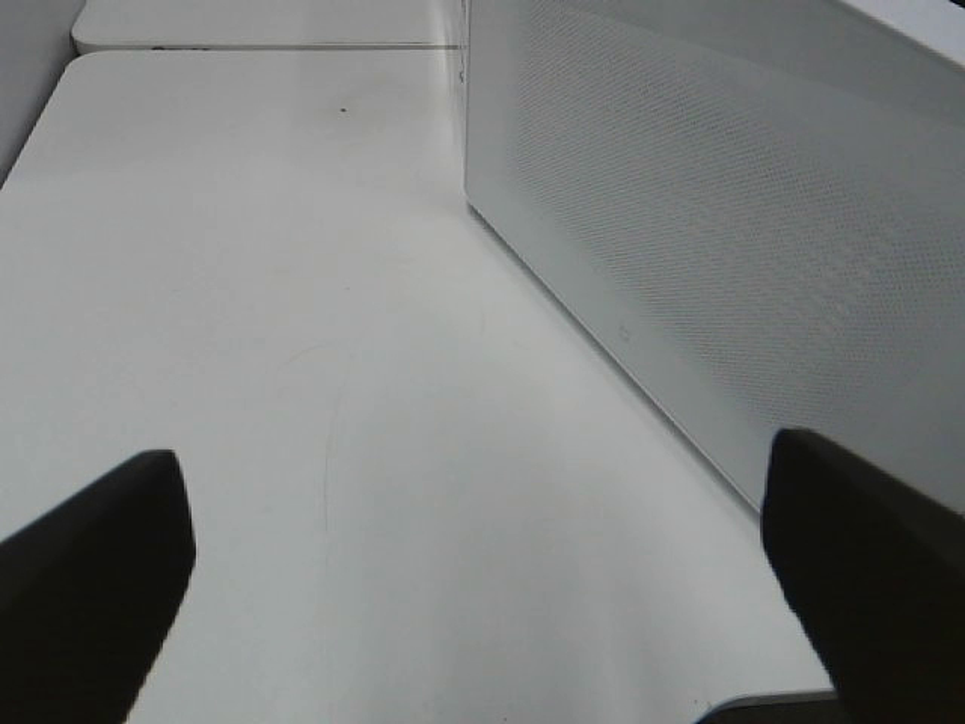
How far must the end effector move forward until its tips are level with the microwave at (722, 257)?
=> 22.4 cm.
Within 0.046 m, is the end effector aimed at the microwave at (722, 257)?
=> No.
